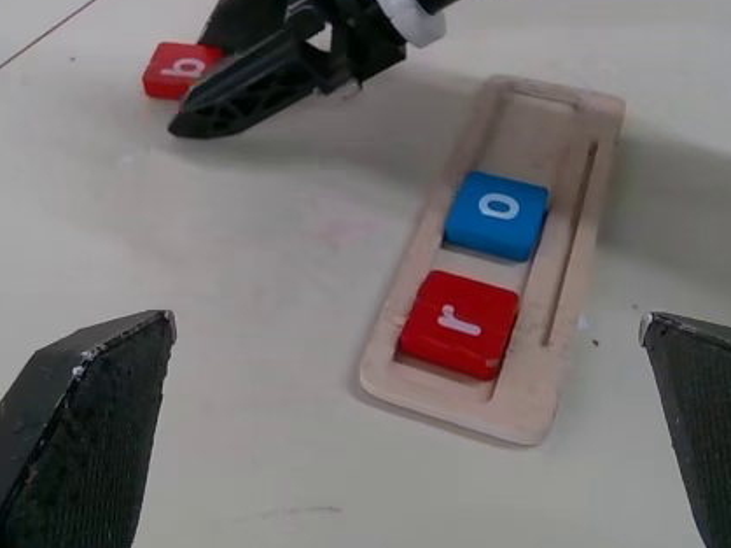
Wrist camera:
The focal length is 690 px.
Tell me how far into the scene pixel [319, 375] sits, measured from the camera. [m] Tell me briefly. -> 0.204 m.
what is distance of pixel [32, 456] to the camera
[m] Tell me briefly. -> Roughly 0.061 m from the viewpoint.
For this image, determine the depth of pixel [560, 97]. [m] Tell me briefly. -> About 0.286 m.
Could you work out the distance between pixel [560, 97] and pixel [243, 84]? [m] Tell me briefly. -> Looks like 0.128 m.
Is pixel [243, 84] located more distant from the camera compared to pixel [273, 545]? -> Yes
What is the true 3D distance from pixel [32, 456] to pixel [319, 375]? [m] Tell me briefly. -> Roughly 0.144 m.
